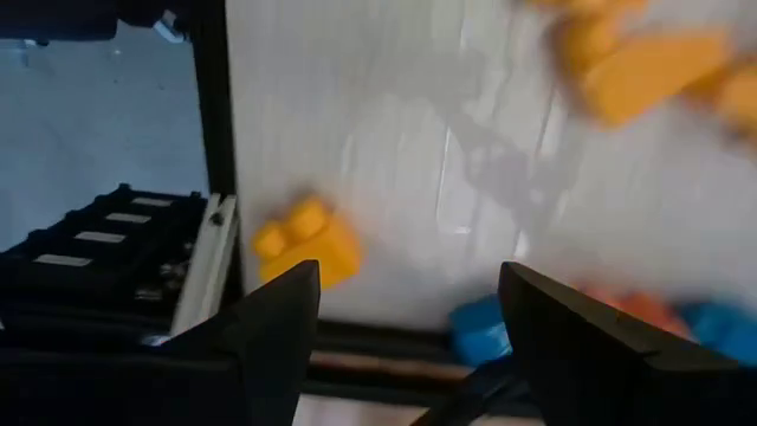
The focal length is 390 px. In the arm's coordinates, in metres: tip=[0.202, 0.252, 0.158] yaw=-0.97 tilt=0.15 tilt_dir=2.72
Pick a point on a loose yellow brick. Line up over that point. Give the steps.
Loose yellow brick: pixel (305, 241)
Going straight down, the gripper lands at: (424, 138)
Gap right in the picture: about -0.074 m
Gap up in the picture: about -0.064 m
Picture right, in the arm's axes = (cos(yaw), sin(yaw)) = (cos(-0.97), sin(-0.97)) = (0.565, -0.825)
Picture up, in the arm's axes = (-sin(yaw), cos(yaw)) = (0.825, 0.565)
Move = gap right * picture right + gap up * picture up = -0.074 * (0.565, -0.825) + (-0.064) * (0.825, 0.565) = (-0.095, 0.025) m
Goal = tip + move = (0.202, 0.252) + (-0.095, 0.025) = (0.107, 0.277) m
Distance to move = sqrt((-0.095)^2 + 0.025^2) = 0.098 m
Lined up to begin with (within 0.02 m)? 0.098 >= 0.02, so no
